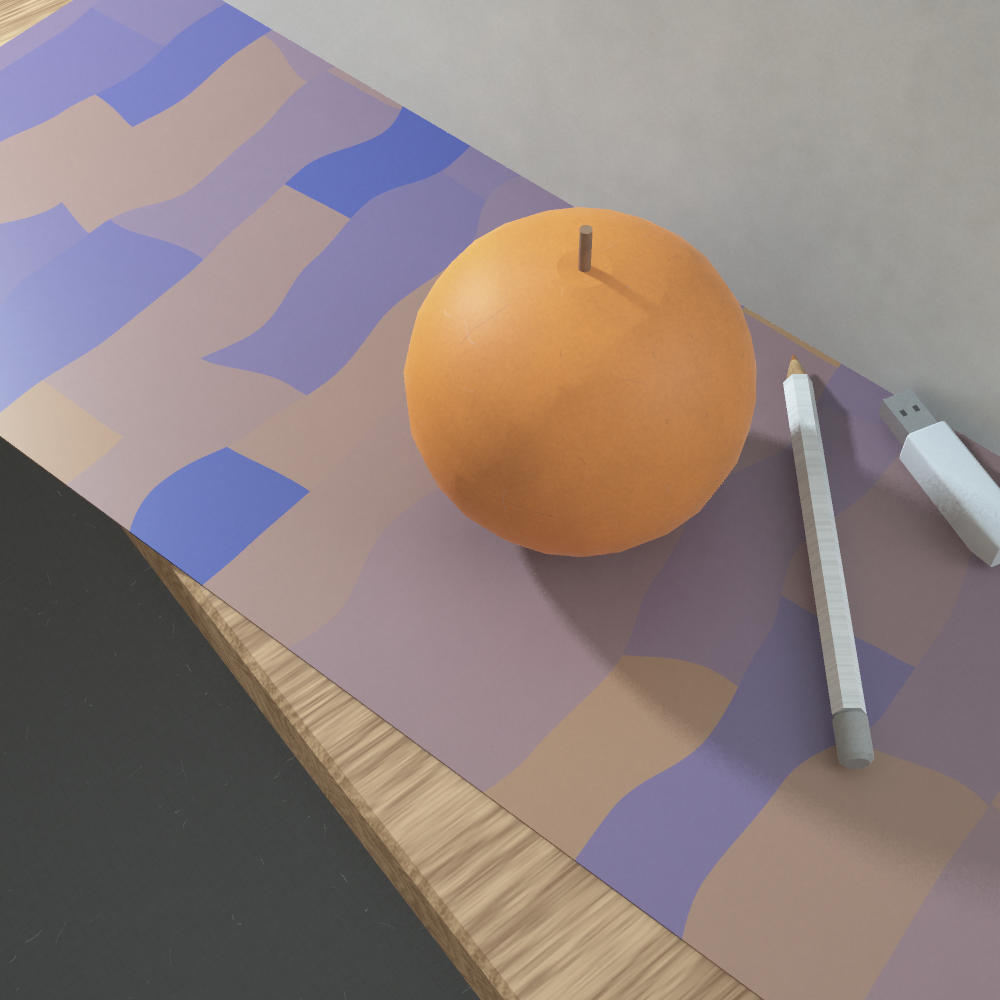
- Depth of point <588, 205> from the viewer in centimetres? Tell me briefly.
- 37.1 centimeters from the camera.
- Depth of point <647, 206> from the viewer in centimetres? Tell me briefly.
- 35.4 centimeters from the camera.
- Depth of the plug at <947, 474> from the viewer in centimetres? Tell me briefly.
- 30.8 centimeters from the camera.
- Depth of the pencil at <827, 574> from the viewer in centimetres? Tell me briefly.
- 29.7 centimeters from the camera.
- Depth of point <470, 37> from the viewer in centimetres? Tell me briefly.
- 36.0 centimeters from the camera.
